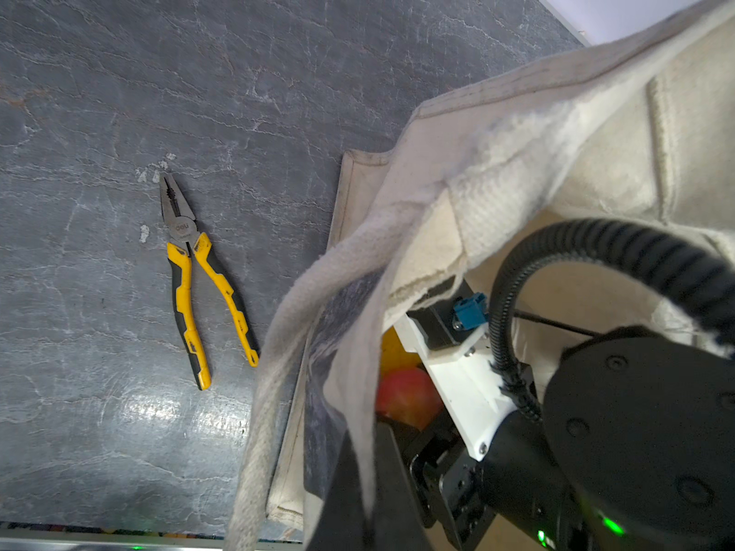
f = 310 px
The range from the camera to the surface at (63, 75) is 23.9cm.
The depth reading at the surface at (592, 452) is 9.4cm.
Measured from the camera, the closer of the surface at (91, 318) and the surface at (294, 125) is the surface at (91, 318).
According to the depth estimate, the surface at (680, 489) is 8.0cm from the camera.
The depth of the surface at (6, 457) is 23.0cm.
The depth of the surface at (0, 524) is 23.1cm.
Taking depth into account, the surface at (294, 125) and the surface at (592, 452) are 32.3cm apart.
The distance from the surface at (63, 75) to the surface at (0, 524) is 33.3cm.
